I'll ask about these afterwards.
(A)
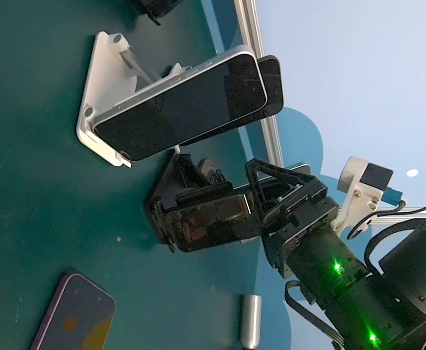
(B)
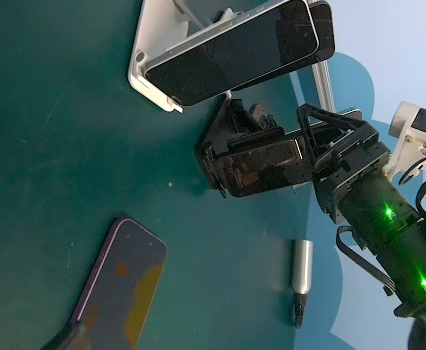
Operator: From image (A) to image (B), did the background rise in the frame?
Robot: Yes
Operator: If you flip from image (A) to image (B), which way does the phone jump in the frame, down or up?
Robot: Up
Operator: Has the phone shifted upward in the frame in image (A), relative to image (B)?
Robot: No
